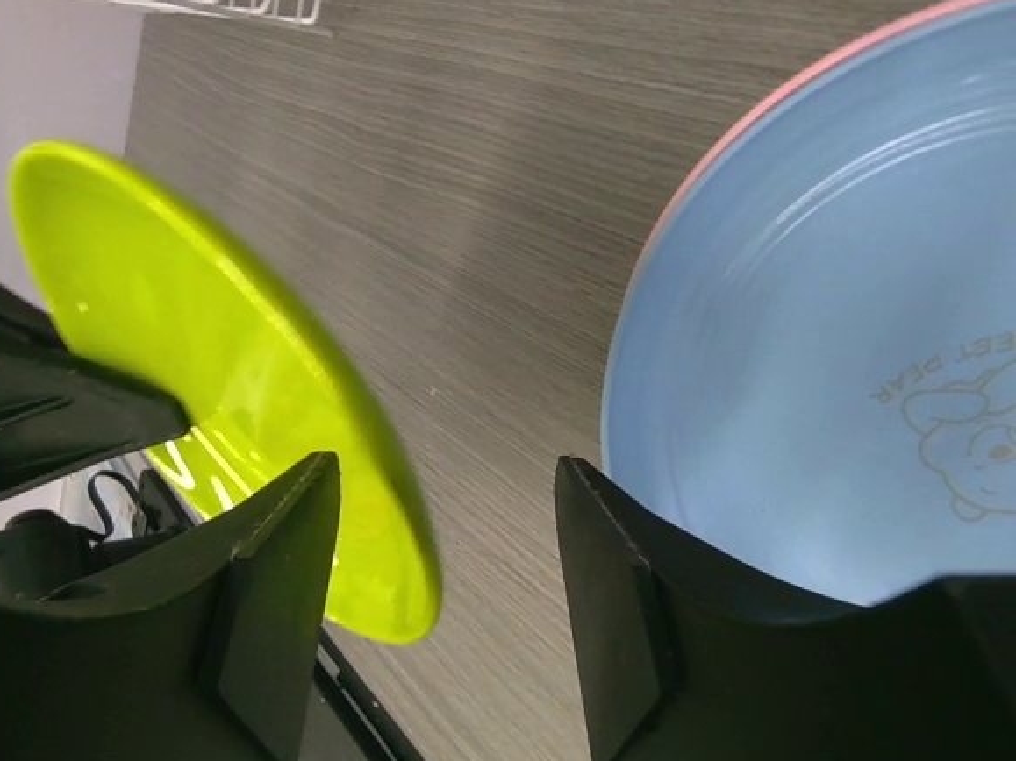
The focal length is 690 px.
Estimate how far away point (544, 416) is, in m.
0.29
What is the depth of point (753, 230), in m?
0.21
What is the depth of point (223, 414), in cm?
21.1
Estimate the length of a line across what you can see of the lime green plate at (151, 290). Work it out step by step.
True span ≈ 14.0 cm
Edges: (32, 146), (431, 628)
Apparent span = √((431 − 32)² + (628 − 146)²) = 626 px
